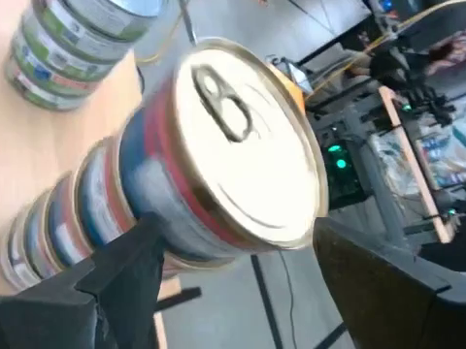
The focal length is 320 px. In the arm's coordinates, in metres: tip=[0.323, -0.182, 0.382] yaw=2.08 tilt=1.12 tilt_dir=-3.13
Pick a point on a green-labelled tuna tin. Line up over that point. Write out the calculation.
Green-labelled tuna tin: at (85, 42)
Going straight down, the gripper lands at: (244, 231)
Offset right in the picture ~ -0.047 m
Offset up in the picture ~ 0.176 m
Picture right, in the arm's axes = (cos(yaw), sin(yaw)) = (cos(2.08), sin(2.08)) = (-0.487, 0.873)
Picture up, in the arm's axes = (-sin(yaw), cos(yaw)) = (-0.873, -0.487)
Move = offset right * picture right + offset up * picture up = -0.047 * (-0.487, 0.873) + 0.176 * (-0.873, -0.487) = (-0.131, -0.127) m
New position = tip + move = (0.323, -0.182) + (-0.131, -0.127) = (0.192, -0.309) m
Distance to move = sqrt((-0.131)**2 + (-0.127)**2) = 0.182 m
Already lined up (within 0.02 m)? 0.182 >= 0.02, so no
